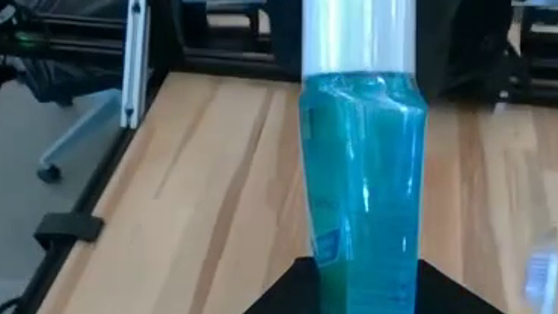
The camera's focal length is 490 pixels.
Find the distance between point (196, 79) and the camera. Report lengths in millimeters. 631 mm
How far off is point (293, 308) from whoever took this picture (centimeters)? 7.7 cm
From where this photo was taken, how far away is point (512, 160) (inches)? 20.0 in
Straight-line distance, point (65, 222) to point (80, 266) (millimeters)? 49 mm
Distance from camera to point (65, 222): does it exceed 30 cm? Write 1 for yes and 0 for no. 1
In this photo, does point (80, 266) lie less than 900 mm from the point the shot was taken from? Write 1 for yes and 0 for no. 1
